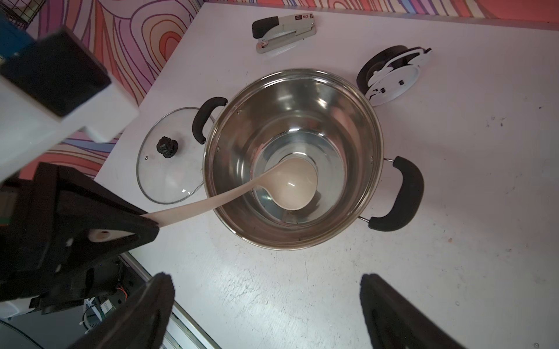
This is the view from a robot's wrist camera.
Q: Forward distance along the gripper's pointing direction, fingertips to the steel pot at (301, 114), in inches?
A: The forward offset of the steel pot at (301, 114) from the gripper's fingertips along the gripper's axis is 12.6 inches.
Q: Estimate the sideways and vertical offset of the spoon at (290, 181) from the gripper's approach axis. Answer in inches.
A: The sideways and vertical offset from the gripper's axis to the spoon at (290, 181) is 1.2 inches to the right and 2.7 inches down.
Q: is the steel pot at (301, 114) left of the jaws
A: nope
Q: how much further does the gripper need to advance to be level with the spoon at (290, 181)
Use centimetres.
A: The spoon at (290, 181) lies ahead of the gripper tips, along the gripper axis, by 22.5 centimetres.
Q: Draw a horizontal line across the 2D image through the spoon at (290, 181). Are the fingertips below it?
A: Yep.
